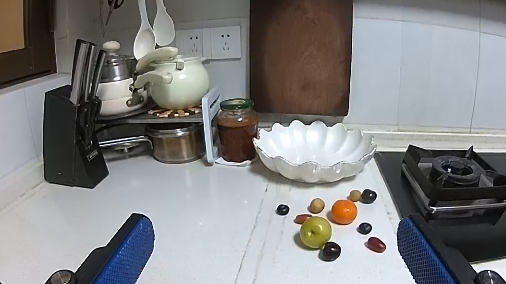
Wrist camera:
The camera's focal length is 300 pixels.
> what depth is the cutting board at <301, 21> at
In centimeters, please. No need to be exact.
72 cm
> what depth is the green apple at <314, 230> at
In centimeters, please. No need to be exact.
41 cm
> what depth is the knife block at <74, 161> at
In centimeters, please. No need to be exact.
55 cm
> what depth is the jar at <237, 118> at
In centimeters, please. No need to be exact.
69 cm
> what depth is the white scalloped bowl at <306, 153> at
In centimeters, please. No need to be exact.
76 cm
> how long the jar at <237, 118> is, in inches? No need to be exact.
6 in
